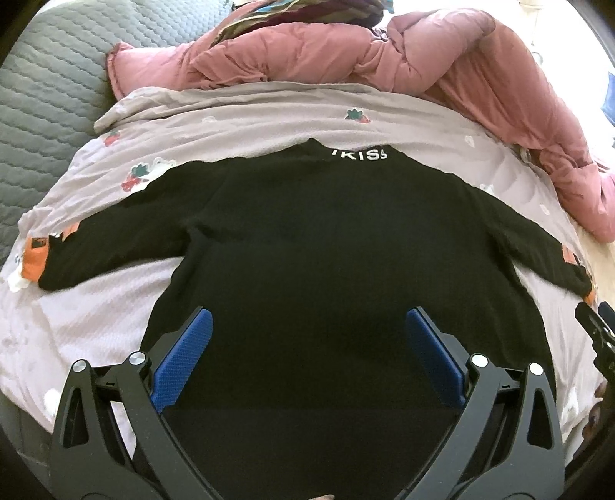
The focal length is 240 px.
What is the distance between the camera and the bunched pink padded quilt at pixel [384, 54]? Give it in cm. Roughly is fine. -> Roughly 41 cm
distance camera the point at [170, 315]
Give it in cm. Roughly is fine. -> Roughly 16 cm
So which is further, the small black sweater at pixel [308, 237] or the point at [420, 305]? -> The small black sweater at pixel [308, 237]
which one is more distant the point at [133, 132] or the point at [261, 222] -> The point at [133, 132]
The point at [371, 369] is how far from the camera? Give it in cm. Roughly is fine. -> Roughly 16 cm
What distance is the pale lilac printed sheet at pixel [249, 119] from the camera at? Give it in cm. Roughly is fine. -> Roughly 41 cm
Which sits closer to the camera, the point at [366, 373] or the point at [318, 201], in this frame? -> The point at [366, 373]
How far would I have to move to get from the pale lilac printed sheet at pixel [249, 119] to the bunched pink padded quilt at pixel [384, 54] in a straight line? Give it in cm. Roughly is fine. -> Roughly 36 cm
